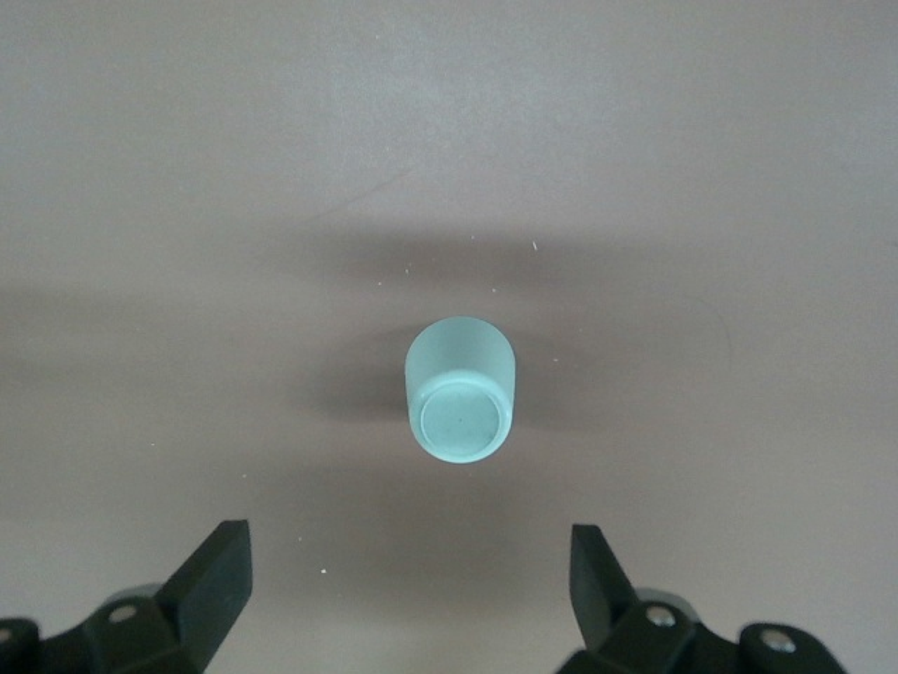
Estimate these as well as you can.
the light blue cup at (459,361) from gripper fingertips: 0.151 metres
